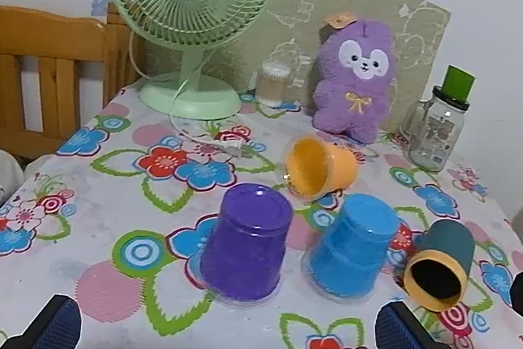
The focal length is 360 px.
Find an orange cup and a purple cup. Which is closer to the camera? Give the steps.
Orange cup: at (320, 167), depth ≈ 40.4 cm
Purple cup: at (243, 253), depth ≈ 25.3 cm
Comparison: 25.3 < 40.4
Closer to the camera: purple cup
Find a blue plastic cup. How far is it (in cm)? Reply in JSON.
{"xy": [345, 261], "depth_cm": 27.7}
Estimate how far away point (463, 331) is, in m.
0.282
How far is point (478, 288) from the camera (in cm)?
33.4
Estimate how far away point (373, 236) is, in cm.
26.0
